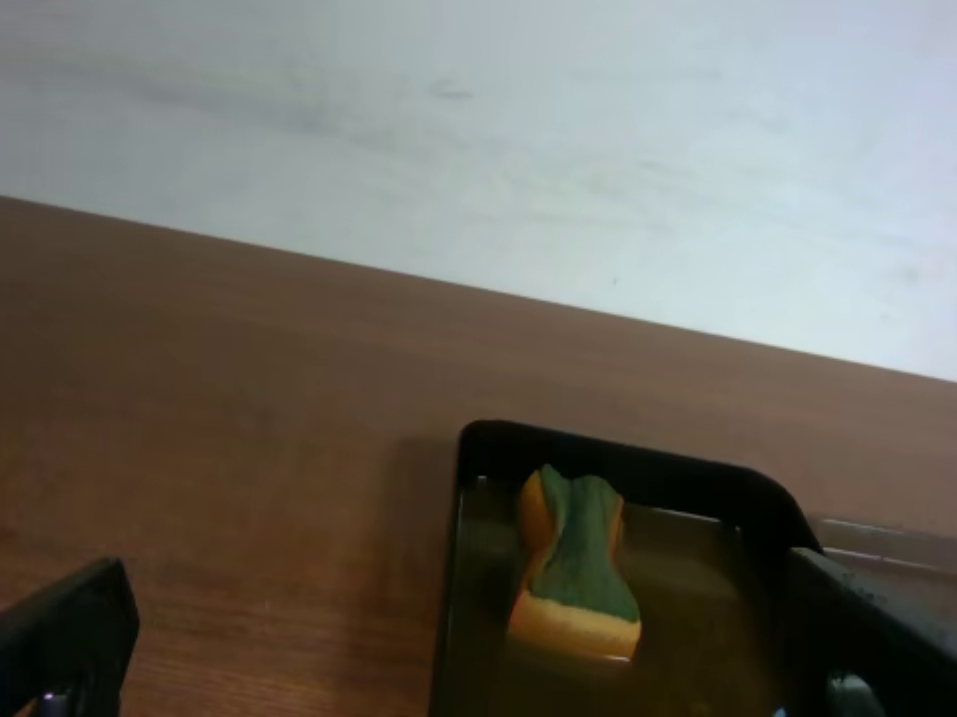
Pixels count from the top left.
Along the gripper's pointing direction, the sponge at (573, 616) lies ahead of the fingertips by fourteen centimetres.
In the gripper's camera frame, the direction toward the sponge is down.
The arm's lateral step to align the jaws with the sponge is five centimetres right.
